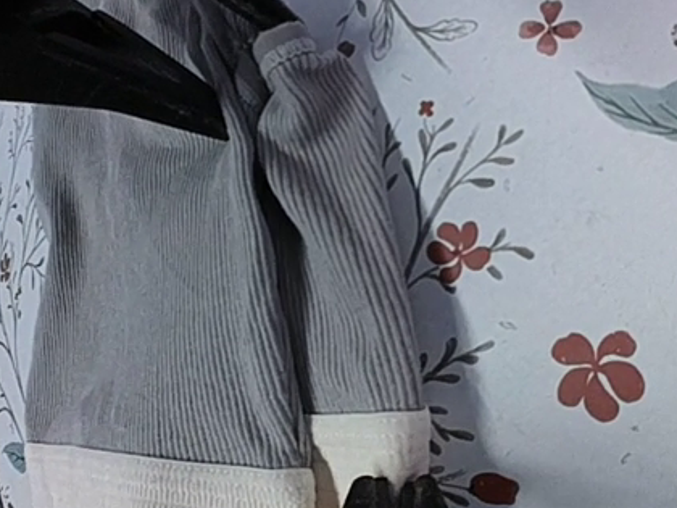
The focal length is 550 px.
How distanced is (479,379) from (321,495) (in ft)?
0.14

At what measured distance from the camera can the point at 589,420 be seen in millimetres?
86

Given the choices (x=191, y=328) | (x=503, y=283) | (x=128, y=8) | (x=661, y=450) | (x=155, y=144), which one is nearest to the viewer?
(x=661, y=450)

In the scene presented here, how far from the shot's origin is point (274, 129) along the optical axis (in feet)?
0.42

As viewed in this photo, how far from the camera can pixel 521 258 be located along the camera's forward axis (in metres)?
0.10

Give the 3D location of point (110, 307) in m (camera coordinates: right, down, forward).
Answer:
(-0.072, 0.017, 0.163)

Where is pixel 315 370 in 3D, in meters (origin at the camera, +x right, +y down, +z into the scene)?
(-0.005, 0.024, 0.114)

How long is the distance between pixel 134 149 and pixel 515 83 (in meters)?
0.12

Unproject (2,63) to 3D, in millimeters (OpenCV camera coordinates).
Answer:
(-74, -39, 99)

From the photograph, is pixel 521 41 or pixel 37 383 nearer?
pixel 521 41

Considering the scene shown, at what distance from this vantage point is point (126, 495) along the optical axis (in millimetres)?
133

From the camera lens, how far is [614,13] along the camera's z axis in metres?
0.09

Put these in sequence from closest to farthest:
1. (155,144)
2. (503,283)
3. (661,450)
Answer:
1. (661,450)
2. (503,283)
3. (155,144)

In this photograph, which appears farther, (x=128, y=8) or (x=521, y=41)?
(x=128, y=8)

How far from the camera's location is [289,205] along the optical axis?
0.396 ft

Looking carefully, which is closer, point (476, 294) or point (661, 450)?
point (661, 450)

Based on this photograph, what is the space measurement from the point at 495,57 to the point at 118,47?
9.1cm

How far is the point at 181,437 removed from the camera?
0.416ft

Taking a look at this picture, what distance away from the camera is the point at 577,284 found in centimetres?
9.0

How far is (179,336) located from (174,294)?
12 millimetres

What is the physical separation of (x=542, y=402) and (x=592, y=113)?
0.178 feet

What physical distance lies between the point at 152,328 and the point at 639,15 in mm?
141

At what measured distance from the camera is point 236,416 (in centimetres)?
12.0
